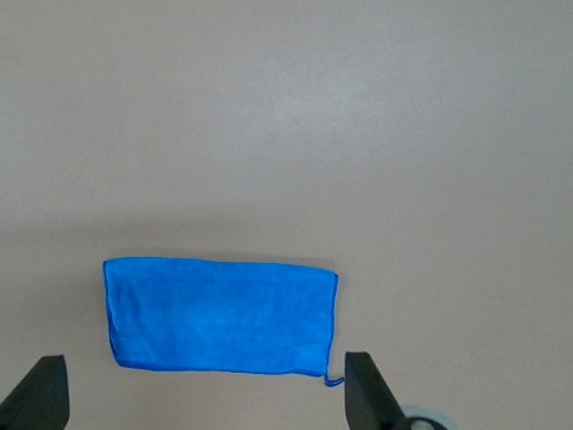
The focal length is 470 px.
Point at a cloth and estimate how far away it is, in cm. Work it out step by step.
Position in the image: (201, 316)
Opposite edges: (107, 307), (334, 327)
Span in pixels = sqrt((334 - 107)^2 + (327 - 307)^2) = 228 px
True span: about 29.4 cm
Depth = focal length * true span / span in pixels = 470 * 29.4 / 228 = 60.6 cm
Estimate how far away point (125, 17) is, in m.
0.580
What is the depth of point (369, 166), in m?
0.589
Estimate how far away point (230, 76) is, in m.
0.583
